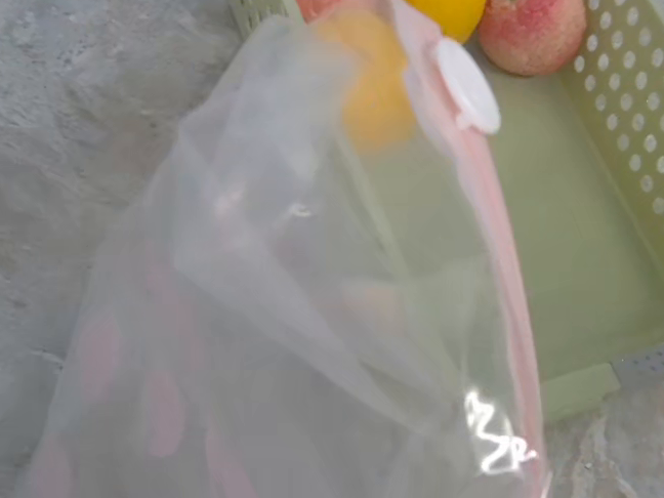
[request] For this image, is the surface at (39, 343) less than 60 cm away from the camera?
[reply] Yes
[request] What's the distance to the surface at (51, 203) from the camera position?
[reply] 33 cm
[request] Please estimate how far the surface at (568, 309) lies from the surface at (39, 343).
[reply] 23 cm
[request] Checking: how far is the surface at (537, 179) from my camera right now?
[reply] 40 cm
[request] What depth does the camera see the surface at (64, 77) at?
[reply] 37 cm
[request] the surface at (587, 34) further from lens than the surface at (568, 309)
[reply] Yes
[request] Depth to the surface at (14, 90), please.
[reply] 36 cm
